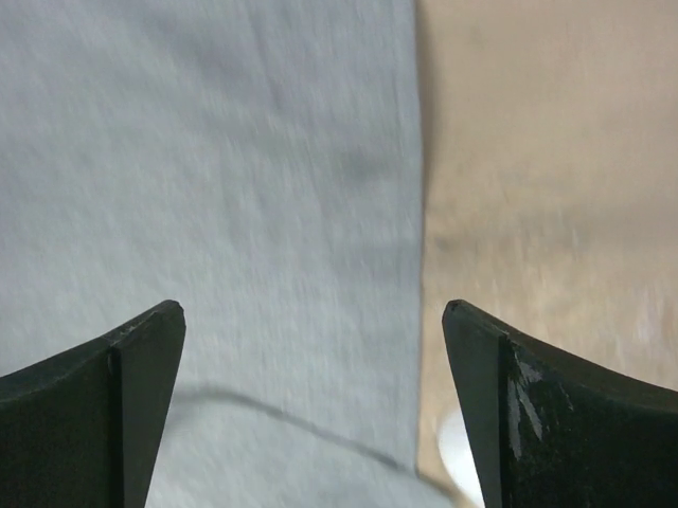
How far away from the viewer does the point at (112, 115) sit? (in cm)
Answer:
25.7 centimetres.
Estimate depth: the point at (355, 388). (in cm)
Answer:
24.9 centimetres.
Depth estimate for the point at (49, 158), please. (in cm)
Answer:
26.5 centimetres.
